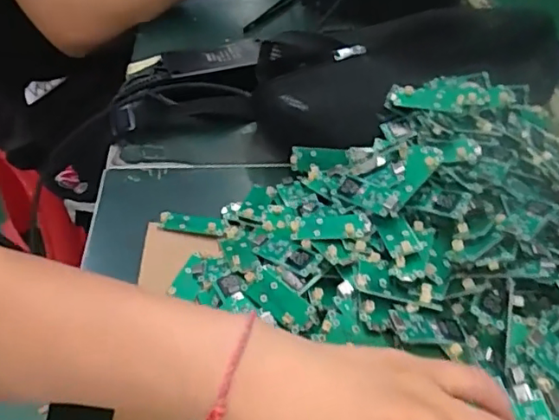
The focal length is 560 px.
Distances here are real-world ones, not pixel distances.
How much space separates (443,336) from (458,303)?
0.036m

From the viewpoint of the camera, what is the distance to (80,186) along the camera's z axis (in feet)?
2.631

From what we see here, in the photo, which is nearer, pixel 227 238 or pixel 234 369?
pixel 234 369

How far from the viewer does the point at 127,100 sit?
493 millimetres

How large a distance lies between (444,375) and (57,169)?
0.664 meters

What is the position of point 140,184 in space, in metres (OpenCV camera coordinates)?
(-0.110, -0.021, 0.439)

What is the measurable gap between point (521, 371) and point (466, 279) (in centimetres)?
5.4

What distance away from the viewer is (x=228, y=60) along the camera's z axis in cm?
51.4

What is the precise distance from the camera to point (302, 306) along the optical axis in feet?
1.095

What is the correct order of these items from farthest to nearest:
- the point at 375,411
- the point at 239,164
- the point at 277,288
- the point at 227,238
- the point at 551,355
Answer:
the point at 239,164 → the point at 227,238 → the point at 277,288 → the point at 551,355 → the point at 375,411

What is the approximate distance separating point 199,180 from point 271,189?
0.061 meters

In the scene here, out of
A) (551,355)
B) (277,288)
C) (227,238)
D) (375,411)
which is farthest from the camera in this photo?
(227,238)

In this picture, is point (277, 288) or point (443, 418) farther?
point (277, 288)

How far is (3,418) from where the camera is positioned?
97.7 centimetres

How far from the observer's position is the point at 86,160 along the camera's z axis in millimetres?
768

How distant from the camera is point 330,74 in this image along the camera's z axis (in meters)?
0.450

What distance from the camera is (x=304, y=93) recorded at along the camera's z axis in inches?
17.51

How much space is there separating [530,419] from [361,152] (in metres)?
0.196

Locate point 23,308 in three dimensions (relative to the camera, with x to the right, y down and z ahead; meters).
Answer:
(-0.124, 0.047, 0.272)

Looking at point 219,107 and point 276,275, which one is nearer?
point 276,275

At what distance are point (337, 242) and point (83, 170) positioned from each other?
0.534 m

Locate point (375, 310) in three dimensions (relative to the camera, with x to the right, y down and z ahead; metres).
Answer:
(0.053, 0.055, 0.317)

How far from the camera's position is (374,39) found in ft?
1.537
